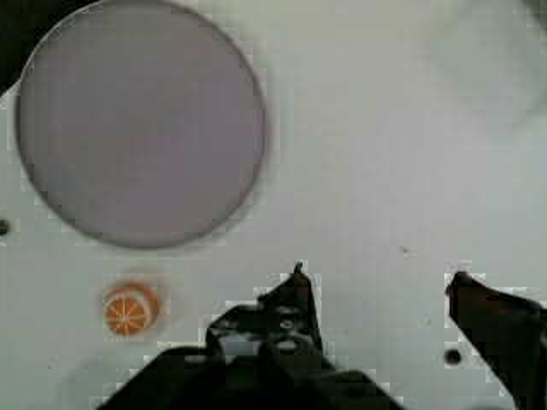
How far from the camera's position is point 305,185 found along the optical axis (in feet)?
1.711

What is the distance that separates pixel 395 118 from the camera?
52.3 cm

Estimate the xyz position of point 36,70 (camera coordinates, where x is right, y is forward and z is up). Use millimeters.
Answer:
(-222, 500, 126)

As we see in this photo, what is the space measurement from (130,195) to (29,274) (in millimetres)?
130

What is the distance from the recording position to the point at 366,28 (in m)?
0.527

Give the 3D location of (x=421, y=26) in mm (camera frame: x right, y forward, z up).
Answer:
(148, 526, 179)

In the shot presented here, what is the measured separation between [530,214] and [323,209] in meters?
0.203

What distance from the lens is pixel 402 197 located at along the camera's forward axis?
0.519 meters

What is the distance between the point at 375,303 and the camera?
0.515 m

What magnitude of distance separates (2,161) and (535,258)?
1.747 feet

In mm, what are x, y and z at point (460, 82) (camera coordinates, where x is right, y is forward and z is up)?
(186, 523, 122)

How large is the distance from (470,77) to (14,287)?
1.631 feet

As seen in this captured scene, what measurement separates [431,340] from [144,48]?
1.294ft

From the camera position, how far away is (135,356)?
518 millimetres

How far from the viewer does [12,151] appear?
0.528 meters

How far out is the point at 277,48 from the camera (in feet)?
1.728

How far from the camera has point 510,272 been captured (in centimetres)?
51.4

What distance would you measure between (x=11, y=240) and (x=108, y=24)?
23.1 cm
